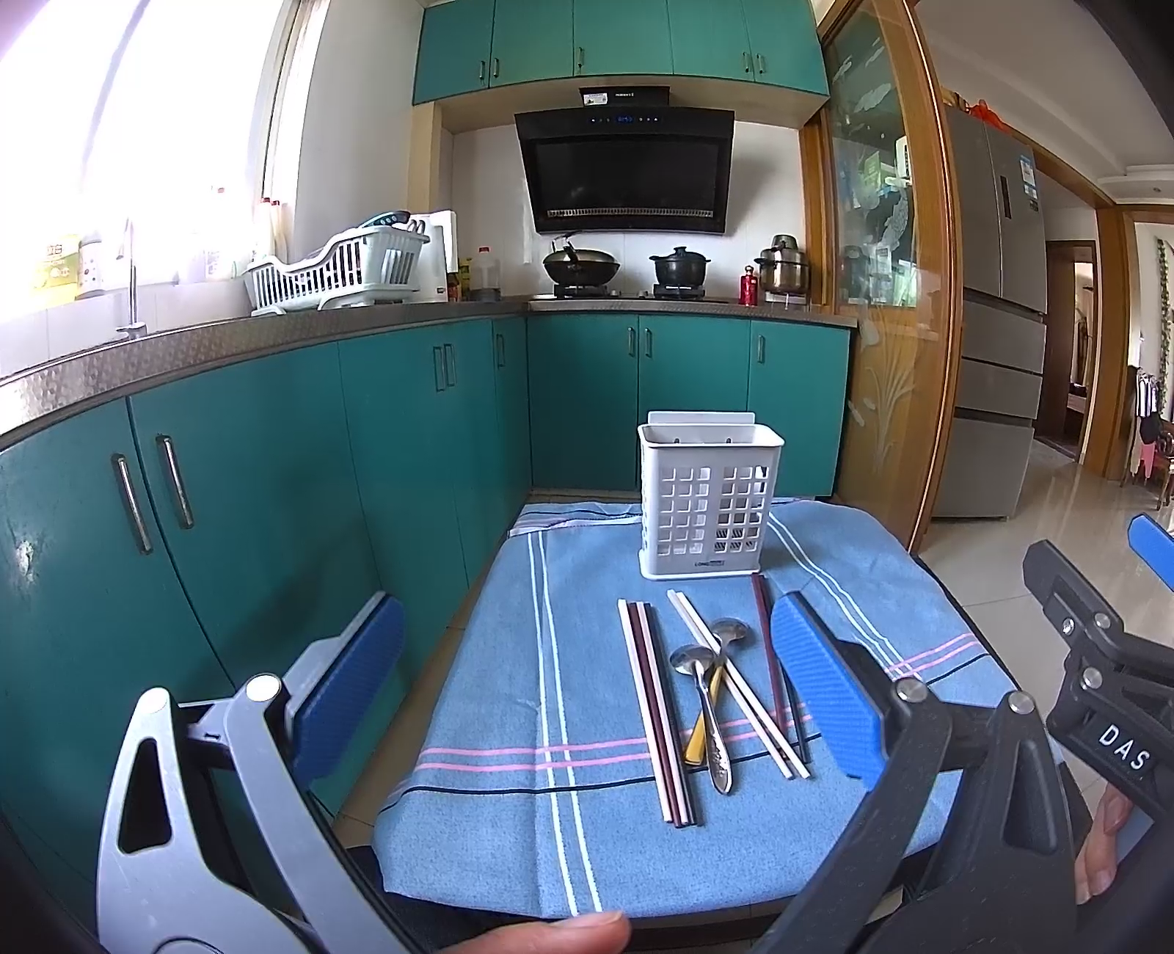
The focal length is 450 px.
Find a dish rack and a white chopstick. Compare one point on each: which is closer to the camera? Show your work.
Dish rack: at (706, 468), depth ≈ 43.9 cm
White chopstick: at (629, 637), depth ≈ 39.5 cm
Compare the depths: 39.5 < 43.9
Answer: white chopstick
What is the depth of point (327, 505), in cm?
60.2
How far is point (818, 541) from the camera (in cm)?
52.5
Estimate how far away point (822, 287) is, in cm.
183.3
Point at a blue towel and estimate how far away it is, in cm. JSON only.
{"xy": [527, 806], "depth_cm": 22.9}
